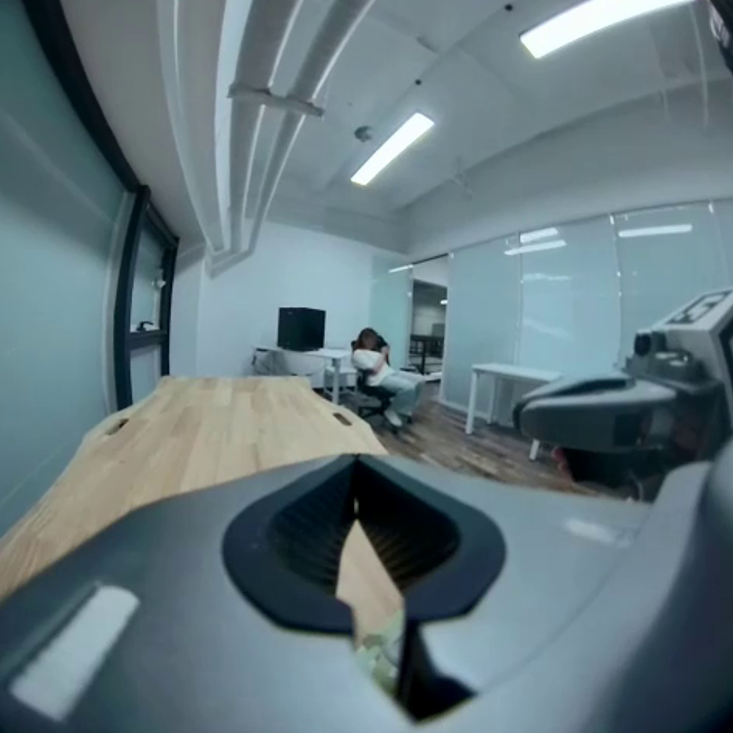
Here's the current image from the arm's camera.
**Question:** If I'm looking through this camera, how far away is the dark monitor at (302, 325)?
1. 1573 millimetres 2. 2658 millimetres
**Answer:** 2. 2658 millimetres

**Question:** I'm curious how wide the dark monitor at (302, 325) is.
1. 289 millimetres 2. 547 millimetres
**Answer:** 2. 547 millimetres

